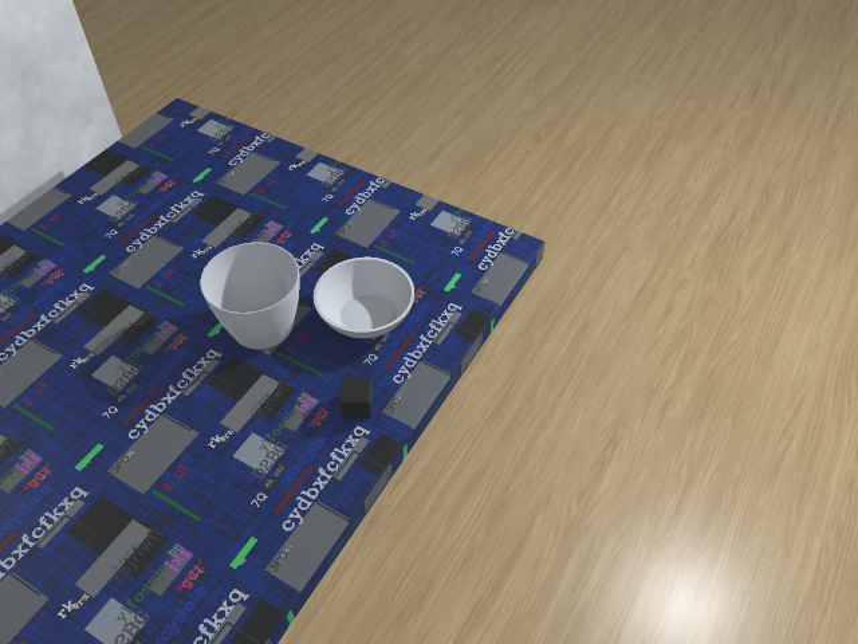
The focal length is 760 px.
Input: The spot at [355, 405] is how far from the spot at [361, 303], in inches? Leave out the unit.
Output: 5.4
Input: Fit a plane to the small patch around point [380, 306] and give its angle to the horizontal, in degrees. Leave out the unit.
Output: 1
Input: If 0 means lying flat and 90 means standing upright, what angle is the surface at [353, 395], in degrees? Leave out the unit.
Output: 2
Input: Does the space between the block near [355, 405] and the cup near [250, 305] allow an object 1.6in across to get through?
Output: Yes
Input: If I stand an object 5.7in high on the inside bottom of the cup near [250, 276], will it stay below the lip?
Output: No
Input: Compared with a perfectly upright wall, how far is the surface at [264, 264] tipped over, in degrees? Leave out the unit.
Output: 11
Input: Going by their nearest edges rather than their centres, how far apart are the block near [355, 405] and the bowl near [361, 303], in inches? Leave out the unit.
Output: 1.8
